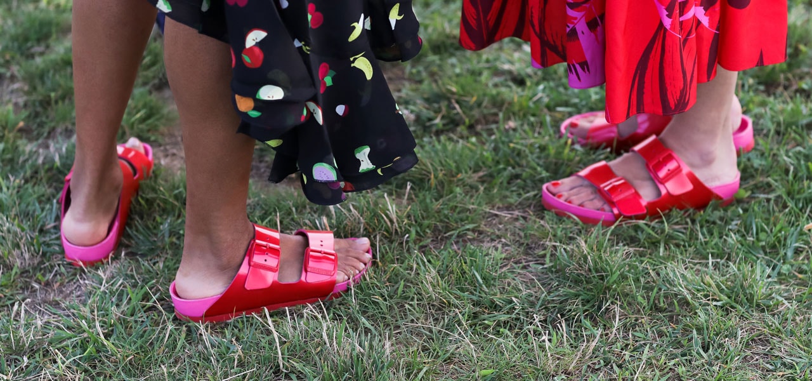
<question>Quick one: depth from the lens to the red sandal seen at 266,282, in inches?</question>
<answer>about 47.9in</answer>
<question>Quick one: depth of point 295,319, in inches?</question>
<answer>about 47.1in</answer>
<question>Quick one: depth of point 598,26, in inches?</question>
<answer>about 46.6in</answer>
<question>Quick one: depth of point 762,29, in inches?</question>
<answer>about 47.8in</answer>
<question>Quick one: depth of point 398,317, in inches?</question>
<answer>about 48.3in</answer>
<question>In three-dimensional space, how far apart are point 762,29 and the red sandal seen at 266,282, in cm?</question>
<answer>about 67.3cm</answer>
